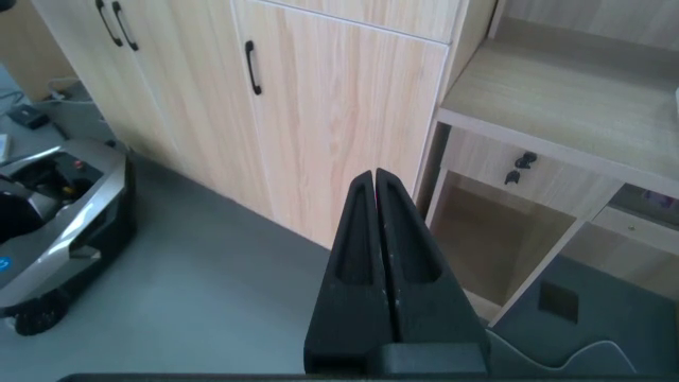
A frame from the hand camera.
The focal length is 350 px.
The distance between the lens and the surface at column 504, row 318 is 93 cm.
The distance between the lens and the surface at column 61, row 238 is 77 cm.
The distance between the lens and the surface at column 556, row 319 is 93 cm.
